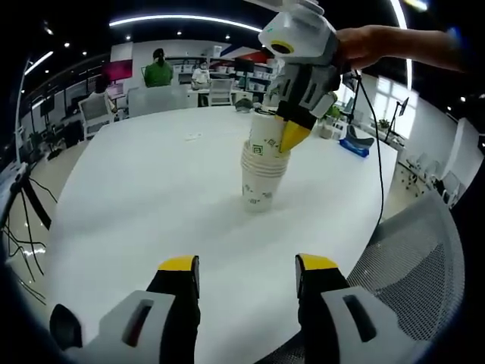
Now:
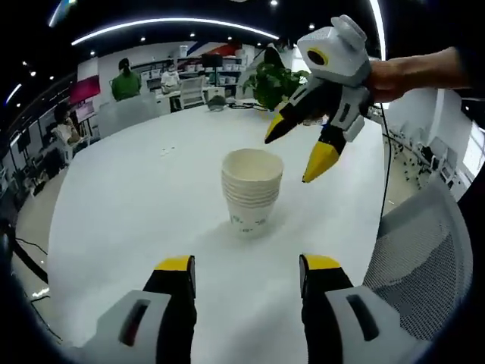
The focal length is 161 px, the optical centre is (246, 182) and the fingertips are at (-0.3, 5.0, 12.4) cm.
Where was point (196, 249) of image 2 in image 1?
[205, 218]
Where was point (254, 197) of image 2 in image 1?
[265, 167]
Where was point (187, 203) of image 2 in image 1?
[205, 179]
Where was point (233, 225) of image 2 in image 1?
[244, 196]
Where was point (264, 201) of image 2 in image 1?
[273, 173]
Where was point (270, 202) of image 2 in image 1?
[278, 175]
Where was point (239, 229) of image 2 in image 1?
[248, 199]
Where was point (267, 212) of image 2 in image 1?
[275, 186]
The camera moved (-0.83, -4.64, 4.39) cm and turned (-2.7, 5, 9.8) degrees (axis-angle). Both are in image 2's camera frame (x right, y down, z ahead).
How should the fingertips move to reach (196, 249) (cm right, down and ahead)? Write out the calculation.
Match in image 1: (205, 218)
Lens distortion: too large to triangulate
Estimated depth: about 21.6 cm
Right of the camera: about -7.4 cm
Down from the camera: about 10.1 cm
From the fingertips = (right, down, depth) - fingertips = (-7.4, 10.1, 21.6) - (-0.3, 5.0, 12.4) = (-7.1, 5.1, 9.2) cm
Is that point where the fingertips would close? no
